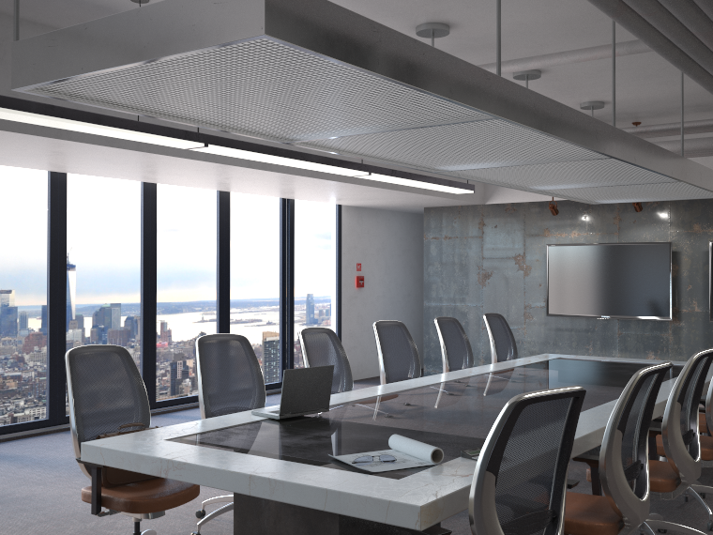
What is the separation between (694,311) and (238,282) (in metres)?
5.57

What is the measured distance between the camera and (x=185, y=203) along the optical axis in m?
9.72

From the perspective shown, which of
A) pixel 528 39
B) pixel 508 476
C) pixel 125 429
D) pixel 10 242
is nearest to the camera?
pixel 508 476

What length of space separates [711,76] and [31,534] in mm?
5100

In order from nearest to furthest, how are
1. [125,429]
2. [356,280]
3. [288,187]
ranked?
[125,429]
[288,187]
[356,280]

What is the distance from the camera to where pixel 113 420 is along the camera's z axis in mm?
4470

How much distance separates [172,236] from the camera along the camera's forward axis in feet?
31.4

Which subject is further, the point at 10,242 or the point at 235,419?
the point at 10,242

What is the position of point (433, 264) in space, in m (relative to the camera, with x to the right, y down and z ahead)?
(1.13, -0.05, 12.08)

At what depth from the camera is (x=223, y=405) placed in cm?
524

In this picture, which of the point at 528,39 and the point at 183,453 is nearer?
the point at 183,453

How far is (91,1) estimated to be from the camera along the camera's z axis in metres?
5.52

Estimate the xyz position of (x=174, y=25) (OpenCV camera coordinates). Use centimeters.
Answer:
(-62, -82, 282)

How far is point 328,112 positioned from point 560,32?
2943 millimetres

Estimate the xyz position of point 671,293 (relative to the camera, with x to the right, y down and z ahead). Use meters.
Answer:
(3.80, 0.31, 9.96)

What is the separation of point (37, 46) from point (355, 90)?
1.26m

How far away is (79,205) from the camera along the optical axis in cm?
857

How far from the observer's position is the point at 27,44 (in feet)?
10.9

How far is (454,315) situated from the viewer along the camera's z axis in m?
11.9

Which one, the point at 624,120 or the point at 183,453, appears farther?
the point at 624,120

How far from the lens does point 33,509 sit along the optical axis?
5558mm

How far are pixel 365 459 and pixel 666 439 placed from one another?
181 cm

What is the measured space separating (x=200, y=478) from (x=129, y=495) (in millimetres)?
810
